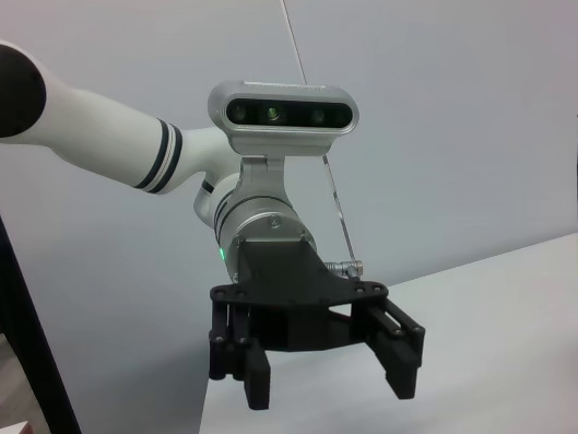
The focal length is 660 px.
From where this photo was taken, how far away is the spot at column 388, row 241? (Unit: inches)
Depth: 32.8 inches.
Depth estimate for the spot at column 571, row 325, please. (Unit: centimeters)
Maybe 57.5 centimeters.
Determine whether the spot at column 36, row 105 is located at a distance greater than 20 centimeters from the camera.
yep
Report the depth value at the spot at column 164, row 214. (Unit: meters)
The spot at column 164, row 214 sits about 0.820 meters away.
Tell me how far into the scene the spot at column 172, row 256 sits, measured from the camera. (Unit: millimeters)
828 millimeters, roughly.
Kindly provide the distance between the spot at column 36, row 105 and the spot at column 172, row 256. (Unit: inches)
15.5 inches
